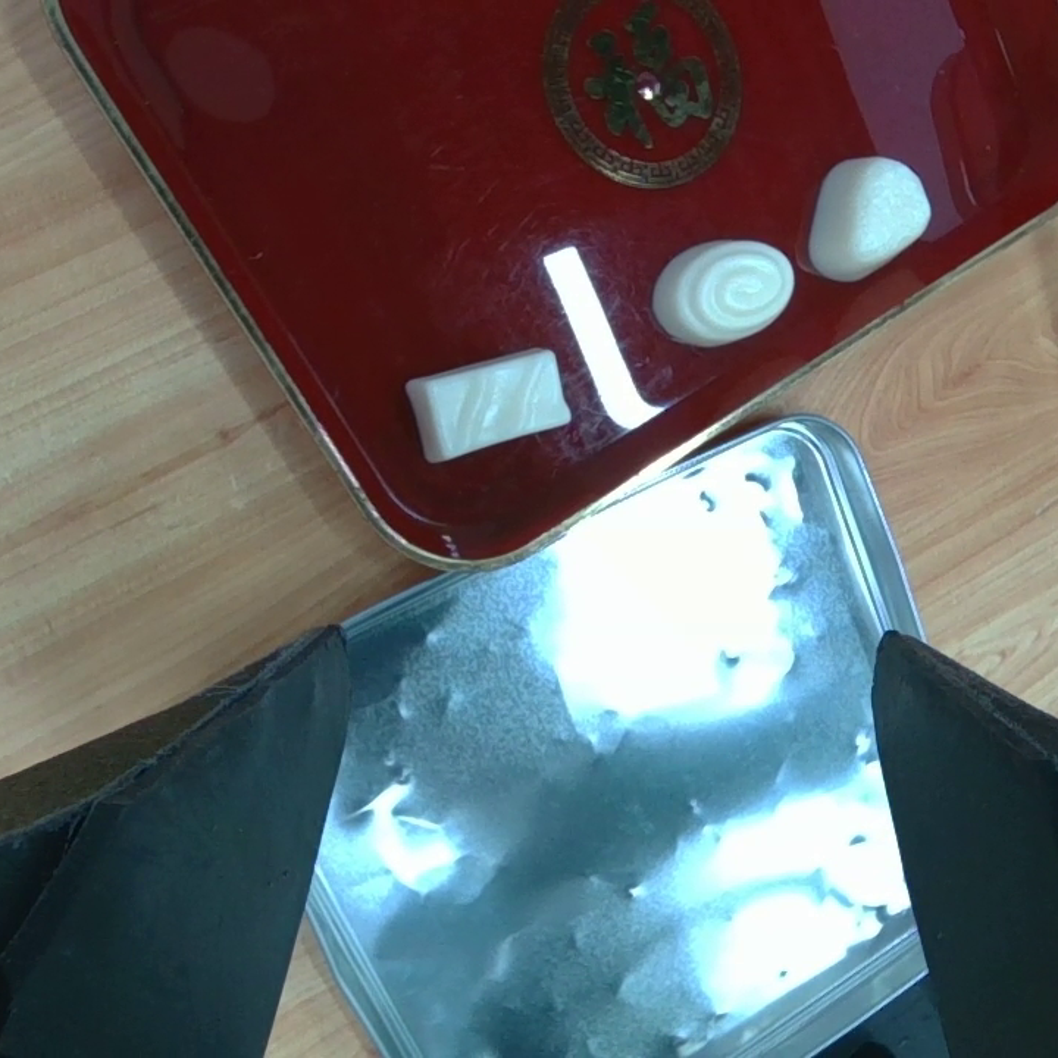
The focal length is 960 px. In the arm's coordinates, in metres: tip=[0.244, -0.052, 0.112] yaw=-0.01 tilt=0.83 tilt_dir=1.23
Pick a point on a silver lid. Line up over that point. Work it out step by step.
Silver lid: pixel (700, 772)
Going straight down, the gripper lands at: (480, 573)
Error right in the image ≈ 0.065 m
Error up in the image ≈ -0.061 m
Image right, in the arm's axes = (cos(yaw), sin(yaw)) = (cos(-0.01), sin(-0.01)) = (1.000, -0.010)
Image up, in the arm's axes = (-sin(yaw), cos(yaw)) = (0.010, 1.000)
Move = error right * image right + error up * image up = 0.065 * (1.000, -0.010) + (-0.061) * (0.010, 1.000) = (0.064, -0.062) m
New position = tip + move = (0.244, -0.052) + (0.064, -0.062) = (0.308, -0.114) m
Length of the move = sqrt(0.064^2 + (-0.062)^2) = 0.089 m
Lined up before the move (within 0.02 m)? 0.089 >= 0.02, so no
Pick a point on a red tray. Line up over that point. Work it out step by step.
Red tray: pixel (325, 199)
Going straight down, the gripper lands at: (480, 573)
Error right in the image ≈ -0.037 m
Error up in the image ≈ 0.090 m
Image right, in the arm's axes = (cos(yaw), sin(yaw)) = (cos(-0.01), sin(-0.01)) = (1.000, -0.010)
Image up, in the arm's axes = (-sin(yaw), cos(yaw)) = (0.010, 1.000)
Move = error right * image right + error up * image up = -0.037 * (1.000, -0.010) + 0.090 * (0.010, 1.000) = (-0.036, 0.090) m
New position = tip + move = (0.244, -0.052) + (-0.036, 0.090) = (0.208, 0.038) m
Length of the move = sqrt((-0.036)^2 + 0.090^2) = 0.097 m
Lined up before the move (within 0.02 m)? 0.097 >= 0.02, so no
